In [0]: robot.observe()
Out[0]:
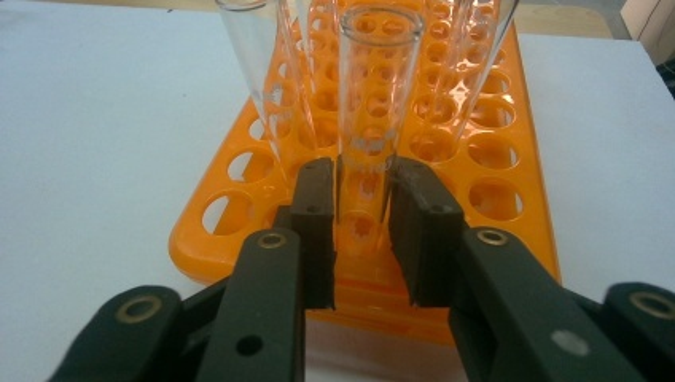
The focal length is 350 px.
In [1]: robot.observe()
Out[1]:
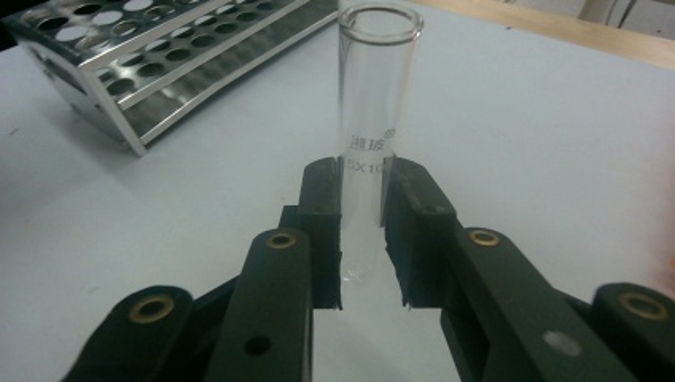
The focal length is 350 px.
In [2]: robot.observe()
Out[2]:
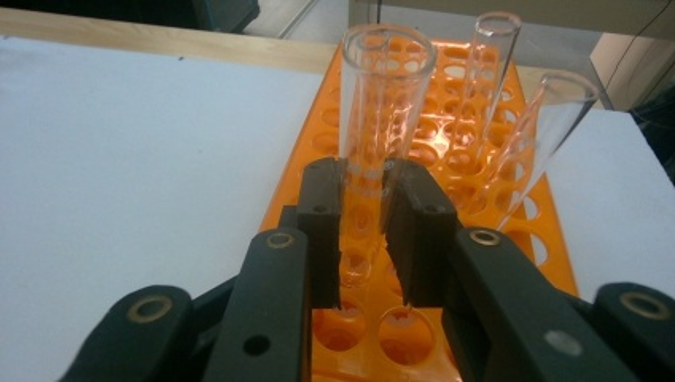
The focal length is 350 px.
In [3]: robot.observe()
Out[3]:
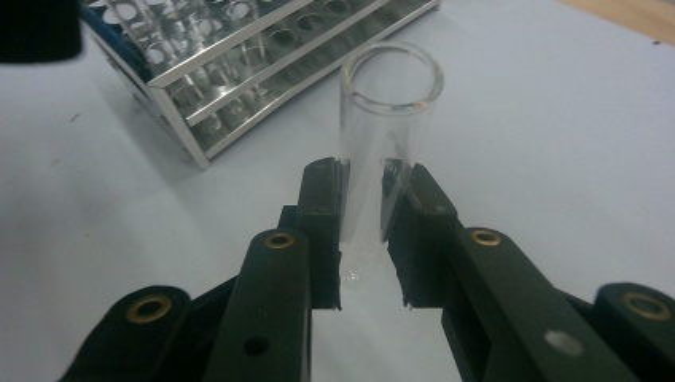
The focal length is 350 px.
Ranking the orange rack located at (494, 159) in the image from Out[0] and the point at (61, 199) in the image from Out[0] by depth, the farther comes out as the point at (61, 199) in the image from Out[0].
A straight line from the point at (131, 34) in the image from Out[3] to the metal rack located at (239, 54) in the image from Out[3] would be 5.5 centimetres long.
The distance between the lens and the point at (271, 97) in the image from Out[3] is 22.7 centimetres.
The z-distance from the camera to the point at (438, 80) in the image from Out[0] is 15.5 centimetres.
